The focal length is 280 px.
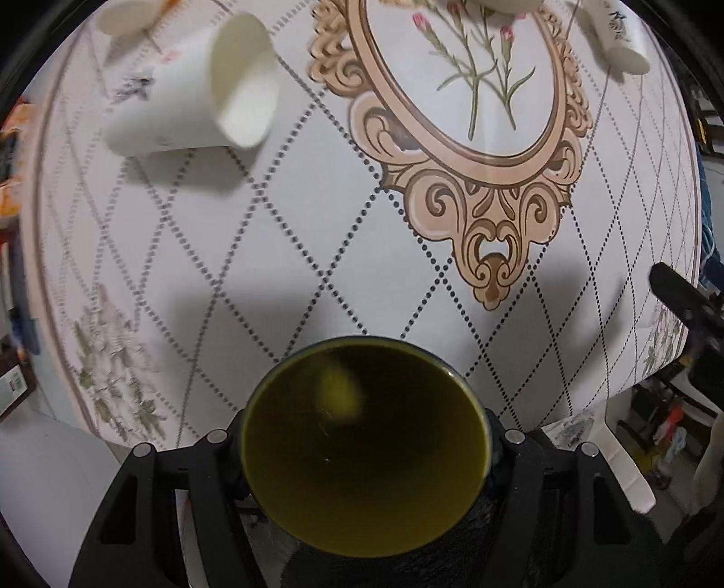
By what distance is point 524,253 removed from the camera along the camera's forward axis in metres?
0.156

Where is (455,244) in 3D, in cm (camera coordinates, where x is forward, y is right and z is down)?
(15.1, 5.3, -3.6)

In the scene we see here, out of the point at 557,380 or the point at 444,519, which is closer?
the point at 444,519

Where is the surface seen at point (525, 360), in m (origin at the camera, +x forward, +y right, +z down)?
(0.180, 0.121, 0.039)

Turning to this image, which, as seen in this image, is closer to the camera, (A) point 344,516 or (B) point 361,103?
(A) point 344,516

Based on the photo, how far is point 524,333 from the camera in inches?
6.80

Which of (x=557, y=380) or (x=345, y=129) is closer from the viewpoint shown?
(x=345, y=129)

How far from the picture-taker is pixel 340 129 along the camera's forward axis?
12.8cm

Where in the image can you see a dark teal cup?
(365, 448)

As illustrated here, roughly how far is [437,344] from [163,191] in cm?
20.0

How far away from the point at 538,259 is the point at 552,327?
2.21 inches

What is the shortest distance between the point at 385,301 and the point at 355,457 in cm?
8.7

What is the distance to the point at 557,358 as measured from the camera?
0.183 metres

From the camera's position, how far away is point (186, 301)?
15.2 cm

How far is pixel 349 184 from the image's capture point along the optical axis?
0.138 metres

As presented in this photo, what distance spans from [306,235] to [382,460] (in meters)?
0.119

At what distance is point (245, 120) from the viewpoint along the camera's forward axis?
108mm

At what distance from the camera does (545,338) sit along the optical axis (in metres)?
0.176
